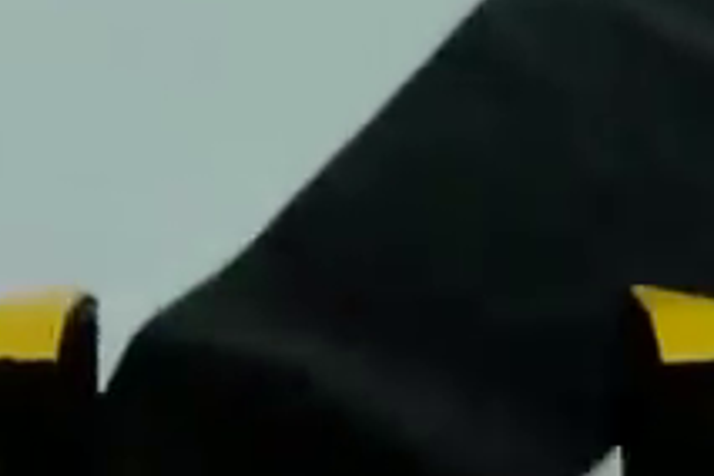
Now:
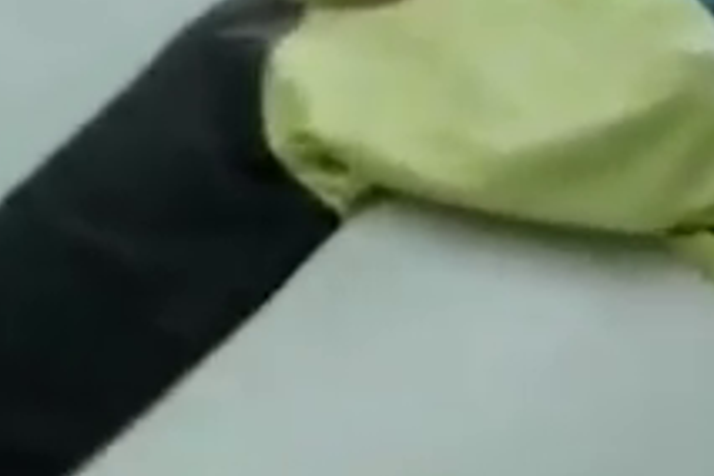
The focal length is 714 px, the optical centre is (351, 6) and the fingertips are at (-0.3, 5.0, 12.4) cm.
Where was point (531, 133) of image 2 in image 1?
out of view
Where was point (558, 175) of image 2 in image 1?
out of view
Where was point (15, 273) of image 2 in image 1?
[565, 52]
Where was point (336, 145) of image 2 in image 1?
out of view
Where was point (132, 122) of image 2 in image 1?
out of view
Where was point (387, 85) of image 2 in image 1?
out of view
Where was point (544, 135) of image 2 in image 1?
out of view
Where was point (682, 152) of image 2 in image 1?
out of view
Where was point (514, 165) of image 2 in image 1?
out of view
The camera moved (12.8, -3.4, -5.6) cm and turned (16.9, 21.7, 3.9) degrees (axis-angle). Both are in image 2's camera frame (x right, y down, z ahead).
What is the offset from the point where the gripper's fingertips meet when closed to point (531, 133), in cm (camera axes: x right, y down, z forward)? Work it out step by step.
In image 1: out of view, so can't triangulate
Estimated depth ~ 28.5 cm
Right of the camera ~ 7.4 cm
Down from the camera ~ 5.2 cm
From the fingertips = (right, down, depth) - fingertips = (7.4, 5.2, 28.5) - (-0.3, 5.0, 12.4) = (7.7, 0.2, 16.1) cm
If I closed now, would that point be between the fingertips? no
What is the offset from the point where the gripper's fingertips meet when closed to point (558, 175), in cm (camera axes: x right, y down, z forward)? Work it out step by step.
In image 1: out of view, so can't triangulate
Estimated depth ~ 27.5 cm
Right of the camera ~ 8.4 cm
Down from the camera ~ 6.9 cm
From the fingertips = (right, down, depth) - fingertips = (8.4, 6.9, 27.5) - (-0.3, 5.0, 12.4) = (8.7, 1.9, 15.1) cm
If I closed now, would that point be between the fingertips? no
